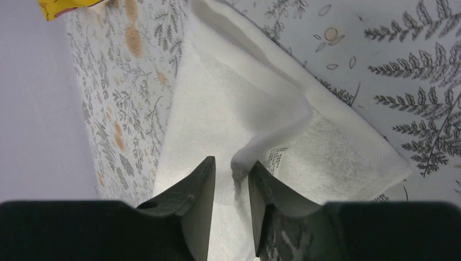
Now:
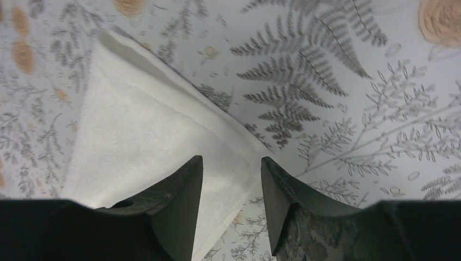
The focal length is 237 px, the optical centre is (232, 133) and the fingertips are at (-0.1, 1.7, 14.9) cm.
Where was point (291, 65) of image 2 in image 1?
out of view
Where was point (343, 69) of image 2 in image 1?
out of view
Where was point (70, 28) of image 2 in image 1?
[171, 10]
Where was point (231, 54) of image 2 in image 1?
[365, 38]
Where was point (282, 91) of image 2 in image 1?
[446, 95]
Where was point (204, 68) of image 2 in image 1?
[320, 57]
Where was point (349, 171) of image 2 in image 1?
out of view
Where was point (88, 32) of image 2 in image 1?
[185, 11]
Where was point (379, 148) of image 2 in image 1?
out of view
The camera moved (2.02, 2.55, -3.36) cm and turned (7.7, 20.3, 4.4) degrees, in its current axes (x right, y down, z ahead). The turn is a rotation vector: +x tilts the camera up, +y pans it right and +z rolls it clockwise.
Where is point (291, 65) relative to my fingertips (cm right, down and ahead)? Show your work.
In image 1: out of view, so can't triangulate
Depth by eye ~ 17.4 cm
Right of the camera = (x - centre x) * depth / focal length = (291 - 232) * 17.4 / 237 = 4.3 cm
Down from the camera = (y - centre y) * depth / focal length = (65 - 133) * 17.4 / 237 = -5.0 cm
Offset = (right, down, depth) - fingertips = (4.3, -5.0, 17.4) - (-0.1, 1.7, 14.9) = (4.4, -6.7, 2.5) cm
Between the fingers? no
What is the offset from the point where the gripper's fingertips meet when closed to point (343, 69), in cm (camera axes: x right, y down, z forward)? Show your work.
In image 1: out of view, so can't triangulate
Depth by eye ~ 16.2 cm
Right of the camera = (x - centre x) * depth / focal length = (343 - 232) * 16.2 / 237 = 7.6 cm
Down from the camera = (y - centre y) * depth / focal length = (69 - 133) * 16.2 / 237 = -4.4 cm
Offset = (right, down, depth) - fingertips = (7.6, -4.4, 16.2) - (-0.1, 1.7, 14.9) = (7.7, -6.1, 1.3) cm
Between the fingers? no
